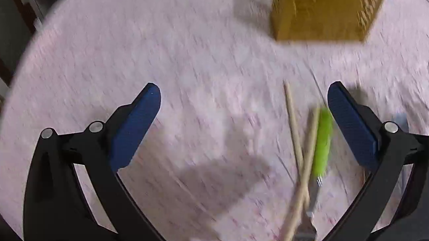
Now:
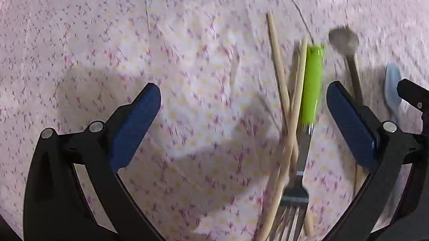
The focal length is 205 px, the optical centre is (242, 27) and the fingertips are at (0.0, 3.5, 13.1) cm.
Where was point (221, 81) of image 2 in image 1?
[245, 144]
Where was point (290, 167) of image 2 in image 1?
[302, 210]
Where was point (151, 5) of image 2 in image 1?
[182, 78]
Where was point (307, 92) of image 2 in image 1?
[318, 150]
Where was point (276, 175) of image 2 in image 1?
[290, 217]
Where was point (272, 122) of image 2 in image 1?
[288, 177]
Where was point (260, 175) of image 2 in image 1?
[276, 218]
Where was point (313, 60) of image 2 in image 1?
[325, 121]
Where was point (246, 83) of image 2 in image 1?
[266, 146]
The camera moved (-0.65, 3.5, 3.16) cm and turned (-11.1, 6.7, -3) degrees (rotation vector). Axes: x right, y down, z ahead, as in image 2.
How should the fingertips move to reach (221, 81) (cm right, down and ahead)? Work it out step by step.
Same point in image 1: (245, 144)
Lens distortion: too large to triangulate
Depth ≈ 16.5 cm
Right of the camera = (x - centre x) * depth / focal length = (221 - 242) * 16.5 / 205 = -1.7 cm
Down from the camera = (y - centre y) * depth / focal length = (81 - 27) * 16.5 / 205 = 4.3 cm
Offset = (right, down, depth) - fingertips = (-1.7, 4.3, 16.5) - (0.0, 3.5, 13.1) = (-1.7, 0.8, 3.4) cm
Between the fingers? no
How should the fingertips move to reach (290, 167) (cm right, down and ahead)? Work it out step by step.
Same point in image 1: (302, 210)
Lens distortion: too large to triangulate
Depth ≈ 12.6 cm
Right of the camera ≈ 3.6 cm
Down from the camera ≈ 10.6 cm
Offset = (right, down, depth) - fingertips = (3.6, 10.6, 12.6) - (0.0, 3.5, 13.1) = (3.6, 7.1, -0.5) cm
Between the fingers? no
